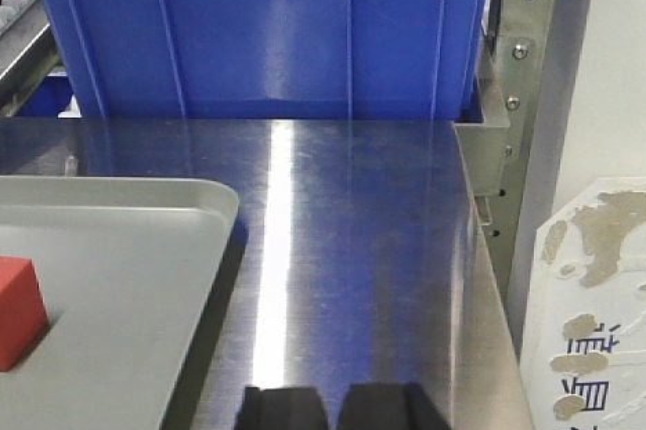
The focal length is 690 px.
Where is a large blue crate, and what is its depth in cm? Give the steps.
Pixel: (173, 26)
Edge pixels: (54, 28), (480, 28)
Size in pixels = 480 − 54 = 426 px
True size ≈ 31.0 cm
Distance from the camera = focal length × true size ÷ size in pixels = 690 × 31.0 ÷ 426 = 50.2 cm
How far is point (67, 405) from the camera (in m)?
0.277
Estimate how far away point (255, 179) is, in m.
0.445
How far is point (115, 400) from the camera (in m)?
0.279
